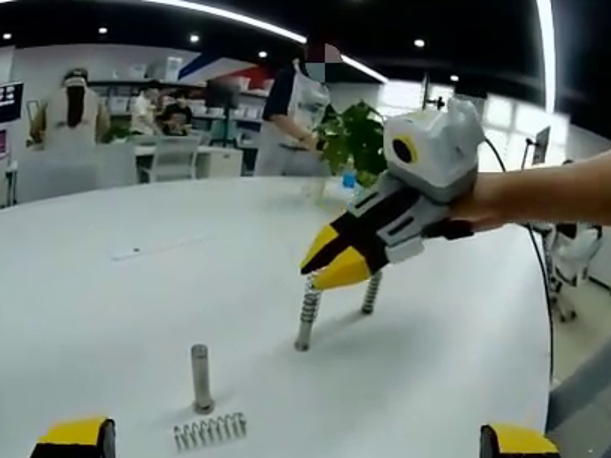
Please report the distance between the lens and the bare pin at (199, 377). I'd say 18.8 cm.
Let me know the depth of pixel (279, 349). I'd say 28.6 cm.
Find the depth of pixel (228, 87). Looks like 374.3 cm.
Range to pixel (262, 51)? Close to 522.4 cm.
